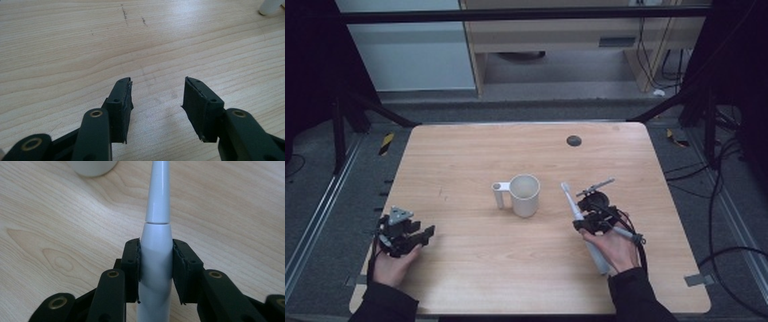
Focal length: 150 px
quick q: the white electric toothbrush at (156, 244) under 6 cm from the cam?
Answer:
No
depth from camera for the spot at pixel (100, 227)
Measure in cm.
Answer:
17.4 cm
Could you estimate how far the spot at pixel (126, 269) is from the camera in cm?
Answer:
7.4 cm
What's the range from the camera to the spot at pixel (217, 241) in cm?
Answer:
16.1 cm
